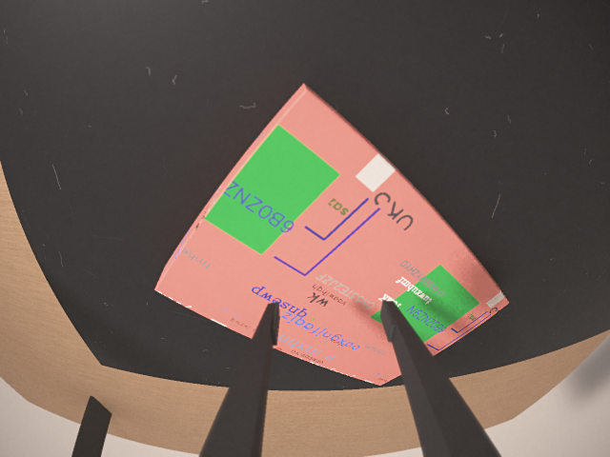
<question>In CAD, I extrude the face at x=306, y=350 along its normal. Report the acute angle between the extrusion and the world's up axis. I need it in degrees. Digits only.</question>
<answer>0</answer>
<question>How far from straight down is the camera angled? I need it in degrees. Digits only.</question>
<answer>34</answer>
